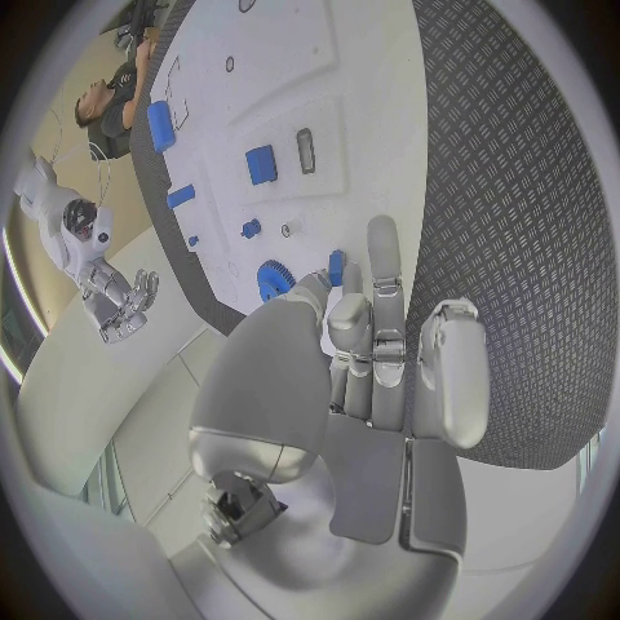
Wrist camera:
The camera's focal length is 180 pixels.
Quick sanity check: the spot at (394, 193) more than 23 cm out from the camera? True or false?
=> False
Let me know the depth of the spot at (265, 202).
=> About 14.7 cm
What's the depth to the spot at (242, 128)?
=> About 11.1 cm
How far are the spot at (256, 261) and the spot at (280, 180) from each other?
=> About 9.6 cm
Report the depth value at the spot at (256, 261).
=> About 20.0 cm
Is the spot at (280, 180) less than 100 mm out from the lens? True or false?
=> False
